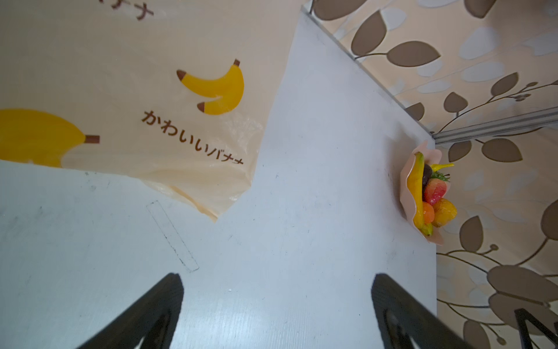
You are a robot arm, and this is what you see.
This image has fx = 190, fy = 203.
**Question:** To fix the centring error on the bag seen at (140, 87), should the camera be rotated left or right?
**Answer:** Left.

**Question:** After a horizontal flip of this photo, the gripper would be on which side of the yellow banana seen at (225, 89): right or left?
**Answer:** Left.

